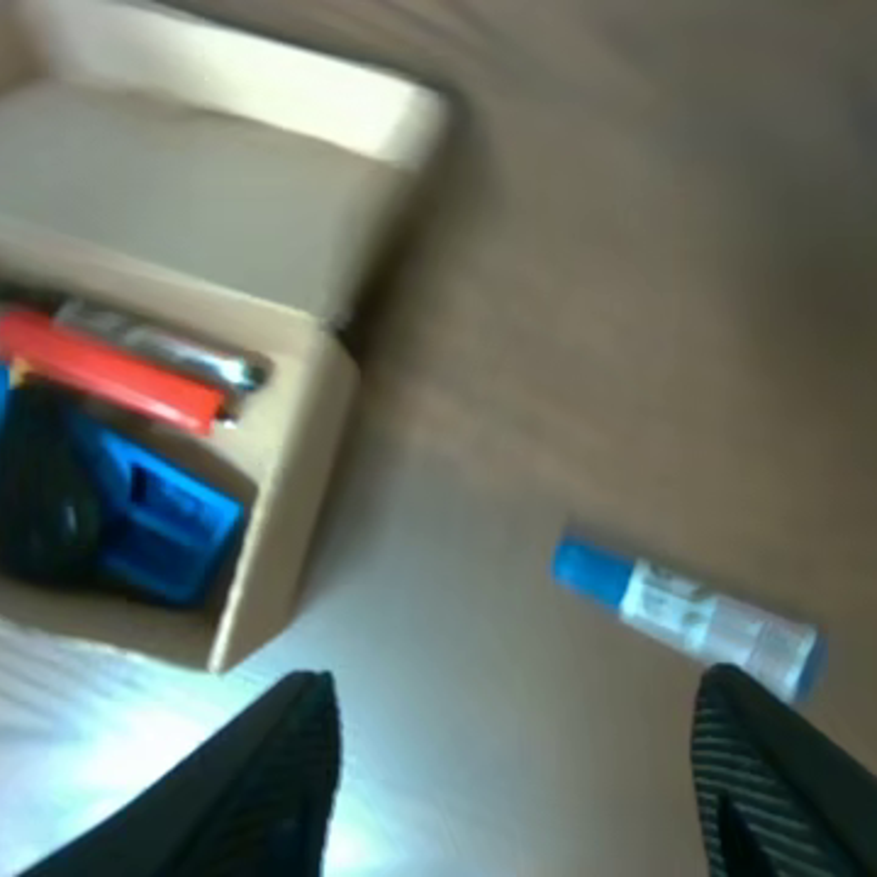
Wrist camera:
- Where does the box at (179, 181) lie vertically with respect to the gripper's line of approach, according to the wrist camera, in cm? Just the number. Positive means down.
= -3
- Report the depth value at the blue marker. Use cm. Just the number.
= 39
- Ignoring left-right and up-down, how far ahead of the fingers along the gripper's axis is the box, in cm? Just the number.
= 29
- In the left-right direction, how far is the box from the fingers, in cm? Just the number. Use signs: + is right.
= -15
